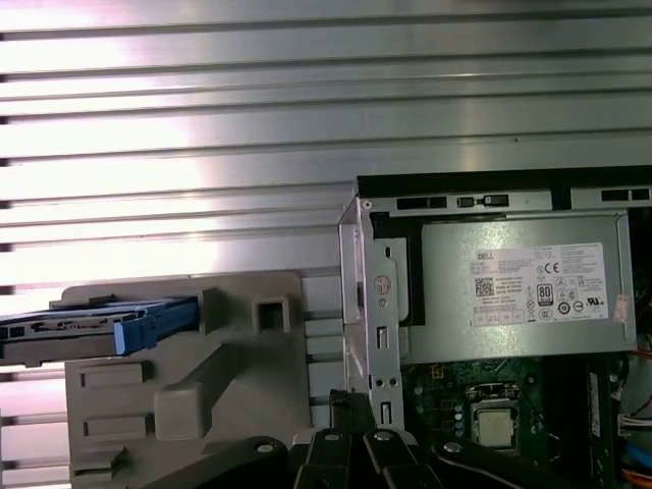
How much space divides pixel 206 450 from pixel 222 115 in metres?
0.31

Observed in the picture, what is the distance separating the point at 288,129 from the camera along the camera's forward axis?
382 mm

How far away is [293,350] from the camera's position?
1.213 feet

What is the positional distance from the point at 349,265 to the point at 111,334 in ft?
0.68

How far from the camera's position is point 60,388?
14.49 inches

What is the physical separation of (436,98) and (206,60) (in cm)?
22.4

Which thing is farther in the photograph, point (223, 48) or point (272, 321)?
point (223, 48)

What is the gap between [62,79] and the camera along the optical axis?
37.9 centimetres

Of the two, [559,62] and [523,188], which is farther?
[559,62]

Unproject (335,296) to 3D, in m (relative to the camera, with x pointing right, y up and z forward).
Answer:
(0.009, -0.044, 0.377)

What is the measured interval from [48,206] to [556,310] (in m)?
0.42

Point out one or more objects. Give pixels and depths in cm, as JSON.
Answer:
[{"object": "disk", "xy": [87, 324], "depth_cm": 21.9}]

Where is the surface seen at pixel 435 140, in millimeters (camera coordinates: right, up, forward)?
(105, 105, 386)

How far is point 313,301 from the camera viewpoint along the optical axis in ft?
1.24

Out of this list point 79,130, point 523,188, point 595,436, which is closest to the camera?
point 523,188

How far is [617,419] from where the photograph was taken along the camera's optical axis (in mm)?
338

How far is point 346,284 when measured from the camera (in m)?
0.37

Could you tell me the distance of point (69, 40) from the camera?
38.0 centimetres
